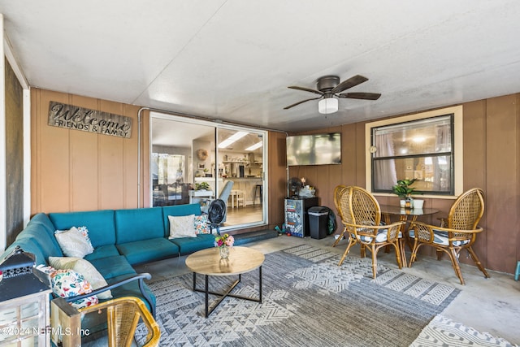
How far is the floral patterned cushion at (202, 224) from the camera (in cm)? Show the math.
Endpoints: (200, 215), (203, 234)
Physical size ≈ 31.0 cm
Size in pixels = √((203 − 200)² + (234 − 215)²) = 19 px
Focal length ≈ 240 px
Distance = focal length × physical size / size in pixels = 240 × 31.0 / 19 = 391.6 cm
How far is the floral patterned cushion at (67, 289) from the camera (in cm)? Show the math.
Endpoints: (37, 265), (97, 303)
Physical size ≈ 44.3 cm
Size in pixels = √((97 − 37)² + (303 − 265)²) = 71 px
Distance = focal length × physical size / size in pixels = 240 × 44.3 / 71 = 149.7 cm
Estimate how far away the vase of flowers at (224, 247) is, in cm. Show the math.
Endpoints: (224, 233), (224, 259)
Physical size ≈ 26.8 cm
Size in pixels = 259 − 233 = 26 px
Distance = focal length × physical size / size in pixels = 240 × 26.8 / 26 = 247.4 cm
